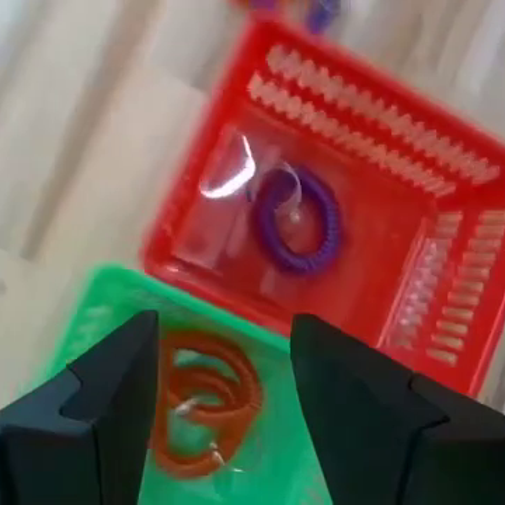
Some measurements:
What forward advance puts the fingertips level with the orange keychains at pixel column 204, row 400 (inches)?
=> 3.1
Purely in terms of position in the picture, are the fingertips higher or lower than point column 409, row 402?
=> Higher
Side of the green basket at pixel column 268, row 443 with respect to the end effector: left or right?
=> right
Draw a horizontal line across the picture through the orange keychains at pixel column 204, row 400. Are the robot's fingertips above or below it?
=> Above
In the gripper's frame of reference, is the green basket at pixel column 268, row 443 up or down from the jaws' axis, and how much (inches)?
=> down 4.3
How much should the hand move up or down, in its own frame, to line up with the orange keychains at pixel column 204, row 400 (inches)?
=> down 3.1
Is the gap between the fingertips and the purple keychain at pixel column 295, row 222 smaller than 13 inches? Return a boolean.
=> True
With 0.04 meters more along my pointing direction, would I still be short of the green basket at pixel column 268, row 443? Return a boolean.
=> True
